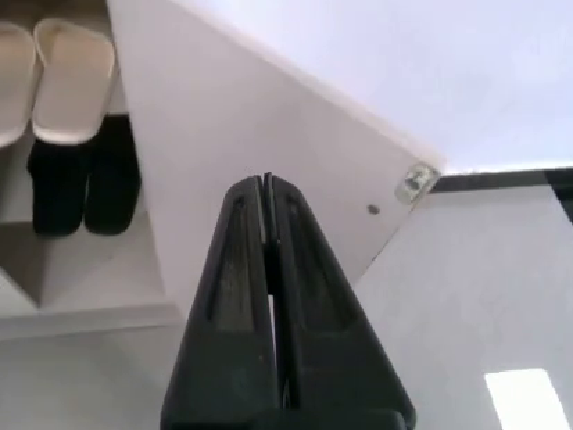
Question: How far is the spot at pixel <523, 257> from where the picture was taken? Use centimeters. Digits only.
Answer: 131.4

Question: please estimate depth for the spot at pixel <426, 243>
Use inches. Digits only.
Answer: 50.9

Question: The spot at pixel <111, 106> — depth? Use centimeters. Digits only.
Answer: 54.4

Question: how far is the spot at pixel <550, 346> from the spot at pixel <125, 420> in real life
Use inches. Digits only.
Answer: 41.1

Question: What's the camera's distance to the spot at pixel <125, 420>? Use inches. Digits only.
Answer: 38.7

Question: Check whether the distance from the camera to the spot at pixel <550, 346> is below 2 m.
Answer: yes

